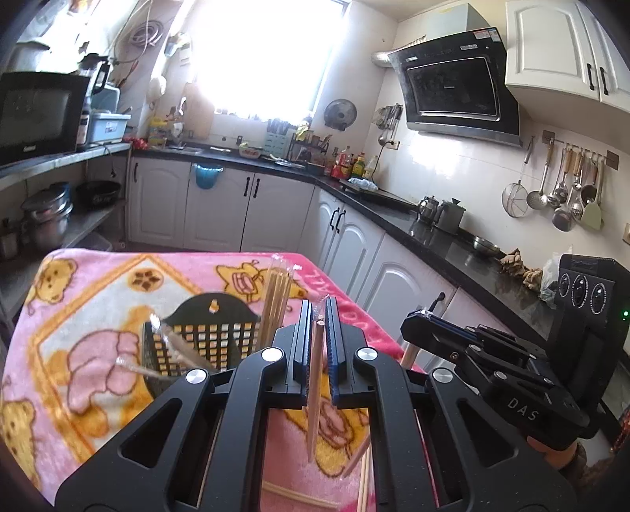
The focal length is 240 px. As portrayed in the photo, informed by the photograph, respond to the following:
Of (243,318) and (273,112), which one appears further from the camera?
(273,112)

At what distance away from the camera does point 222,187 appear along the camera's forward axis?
1397 mm

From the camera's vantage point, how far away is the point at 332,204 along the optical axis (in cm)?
134.0

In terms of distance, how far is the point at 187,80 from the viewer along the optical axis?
139.8 centimetres

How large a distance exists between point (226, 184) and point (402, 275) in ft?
3.777

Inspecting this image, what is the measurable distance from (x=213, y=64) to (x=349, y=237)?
6.159 ft

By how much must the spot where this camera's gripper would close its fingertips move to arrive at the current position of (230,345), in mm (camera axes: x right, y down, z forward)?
(-105, 83, 145)

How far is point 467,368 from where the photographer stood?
101 mm

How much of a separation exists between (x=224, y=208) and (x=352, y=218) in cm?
82.8

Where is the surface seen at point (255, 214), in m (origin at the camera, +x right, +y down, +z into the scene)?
(-0.382, -0.242, 1.548)

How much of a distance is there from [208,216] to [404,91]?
5.179 ft

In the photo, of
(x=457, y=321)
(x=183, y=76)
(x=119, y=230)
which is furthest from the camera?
(x=183, y=76)

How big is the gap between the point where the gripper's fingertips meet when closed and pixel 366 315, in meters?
0.476

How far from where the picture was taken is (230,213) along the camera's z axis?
148.9cm

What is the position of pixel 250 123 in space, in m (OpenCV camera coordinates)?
(-0.527, -1.054, 1.758)

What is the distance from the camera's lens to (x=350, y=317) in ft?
1.821

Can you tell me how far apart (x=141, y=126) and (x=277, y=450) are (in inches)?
77.89

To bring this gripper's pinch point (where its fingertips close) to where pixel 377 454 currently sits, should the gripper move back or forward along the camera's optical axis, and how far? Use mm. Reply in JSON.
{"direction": "back", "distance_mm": 87}

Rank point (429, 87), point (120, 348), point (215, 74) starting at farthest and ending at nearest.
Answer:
1. point (215, 74)
2. point (429, 87)
3. point (120, 348)

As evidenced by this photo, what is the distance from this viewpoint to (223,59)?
4.888 feet

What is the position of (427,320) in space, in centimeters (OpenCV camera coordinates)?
(7.0, 4.2, 13.4)

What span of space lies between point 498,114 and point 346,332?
1.286 m

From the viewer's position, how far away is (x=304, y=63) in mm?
1718

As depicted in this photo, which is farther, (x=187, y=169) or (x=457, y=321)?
(x=187, y=169)

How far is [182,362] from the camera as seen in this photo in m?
0.152

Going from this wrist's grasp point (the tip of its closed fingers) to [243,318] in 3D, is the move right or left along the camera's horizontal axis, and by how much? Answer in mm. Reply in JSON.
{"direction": "left", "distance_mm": 86}

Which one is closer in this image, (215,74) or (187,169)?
(187,169)
